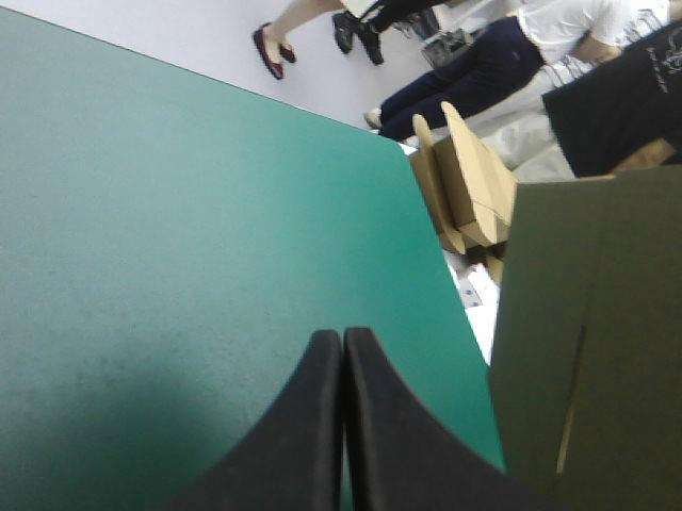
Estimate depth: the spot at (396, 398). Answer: The depth is 8.7 centimetres.
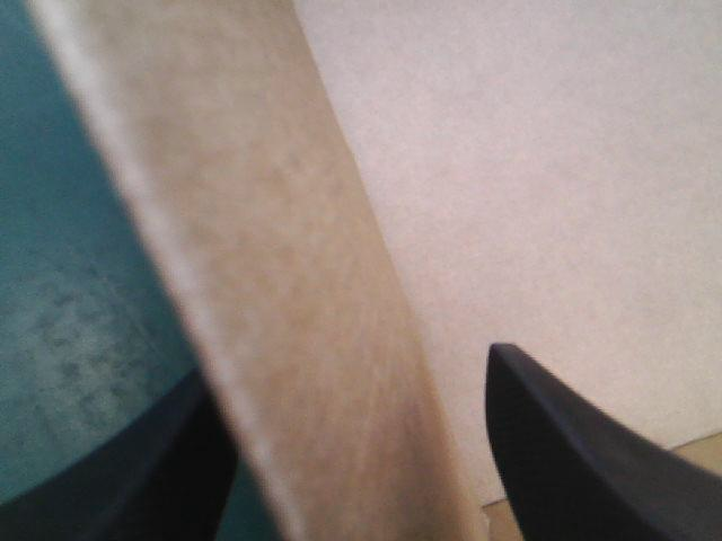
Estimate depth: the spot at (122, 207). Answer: The depth is 15.1 centimetres.
